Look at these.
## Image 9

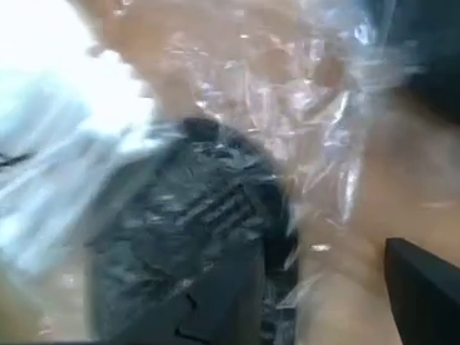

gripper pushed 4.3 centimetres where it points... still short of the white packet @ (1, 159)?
No
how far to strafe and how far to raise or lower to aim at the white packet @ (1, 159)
10.3 centimetres to the left, 1.8 centimetres up
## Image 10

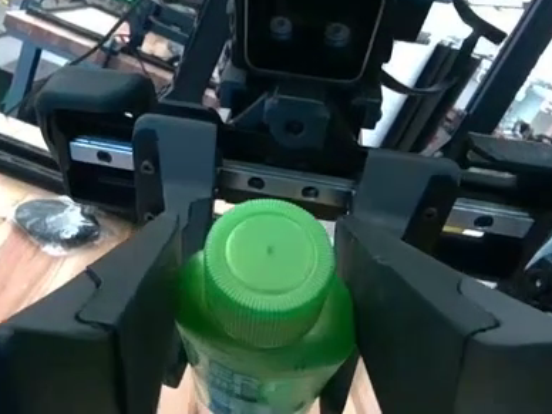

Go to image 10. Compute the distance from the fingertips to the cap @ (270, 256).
2.9 centimetres
